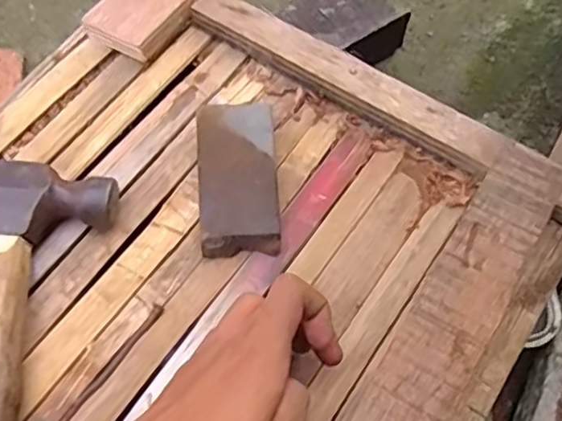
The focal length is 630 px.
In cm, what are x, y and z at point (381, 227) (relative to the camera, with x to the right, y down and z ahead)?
(6.5, 1.1, 40.7)

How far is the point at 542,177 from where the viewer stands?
14.51 inches

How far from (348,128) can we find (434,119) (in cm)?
5.8

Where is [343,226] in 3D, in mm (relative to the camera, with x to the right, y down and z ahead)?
(41, 10, 408)

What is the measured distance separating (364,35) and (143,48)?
0.525 m

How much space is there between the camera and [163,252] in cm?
39.4

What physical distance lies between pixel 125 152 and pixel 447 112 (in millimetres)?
220

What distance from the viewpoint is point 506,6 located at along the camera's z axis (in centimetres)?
102.1

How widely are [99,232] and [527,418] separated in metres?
0.482

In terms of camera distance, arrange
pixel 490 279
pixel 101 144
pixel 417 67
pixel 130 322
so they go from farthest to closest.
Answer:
1. pixel 417 67
2. pixel 101 144
3. pixel 130 322
4. pixel 490 279

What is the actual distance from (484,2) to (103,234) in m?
0.844

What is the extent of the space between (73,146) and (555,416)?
51.8cm

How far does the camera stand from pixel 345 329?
377mm

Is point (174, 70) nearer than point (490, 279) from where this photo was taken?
No

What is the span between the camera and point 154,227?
15.79 inches

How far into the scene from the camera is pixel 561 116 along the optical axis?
0.947m

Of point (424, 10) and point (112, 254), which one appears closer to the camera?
point (112, 254)

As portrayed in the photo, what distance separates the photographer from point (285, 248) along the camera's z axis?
0.399 m

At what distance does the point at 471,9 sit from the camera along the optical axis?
40.13 inches

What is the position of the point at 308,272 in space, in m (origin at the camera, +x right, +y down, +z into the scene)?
(0.017, 0.039, 0.392)

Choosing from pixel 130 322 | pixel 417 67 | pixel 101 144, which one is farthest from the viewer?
pixel 417 67

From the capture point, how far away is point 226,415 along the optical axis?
26.2 cm

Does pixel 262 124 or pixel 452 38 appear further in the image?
pixel 452 38
